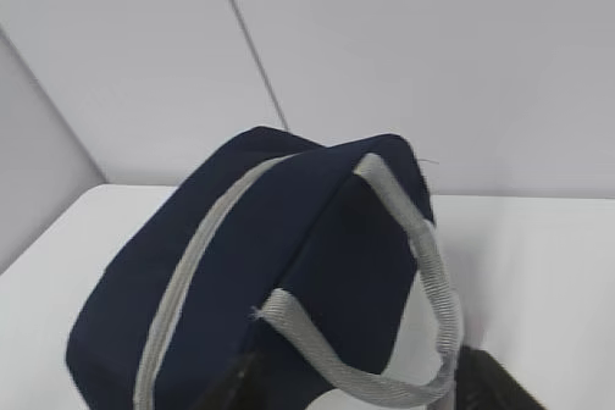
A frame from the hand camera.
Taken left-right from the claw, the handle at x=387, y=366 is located 0.8 in right.
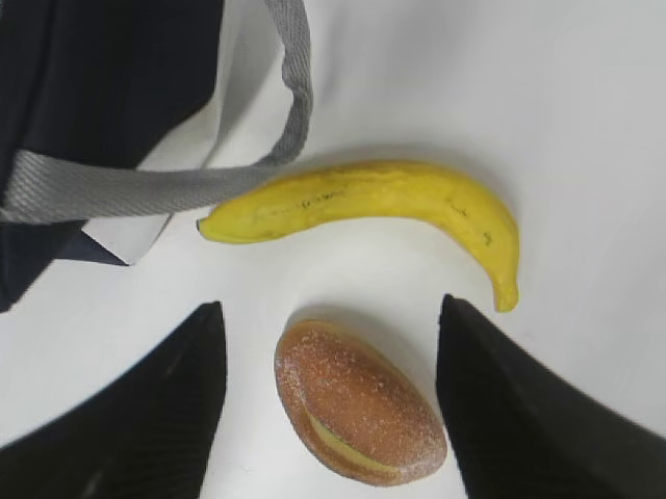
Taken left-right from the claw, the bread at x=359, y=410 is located 0.6 in right.
